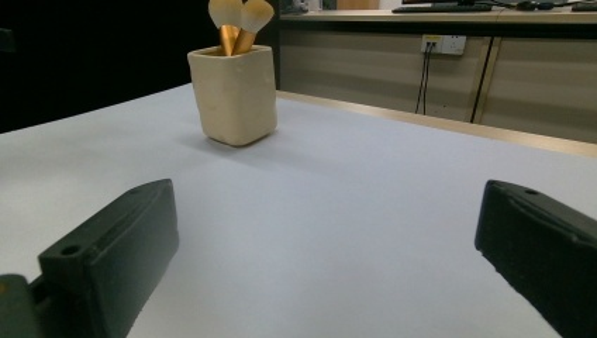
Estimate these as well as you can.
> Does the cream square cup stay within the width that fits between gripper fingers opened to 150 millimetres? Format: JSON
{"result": true}
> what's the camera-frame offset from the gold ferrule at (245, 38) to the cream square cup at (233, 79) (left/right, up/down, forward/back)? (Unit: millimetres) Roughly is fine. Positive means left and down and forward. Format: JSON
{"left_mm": 5, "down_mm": 66, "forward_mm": -49}
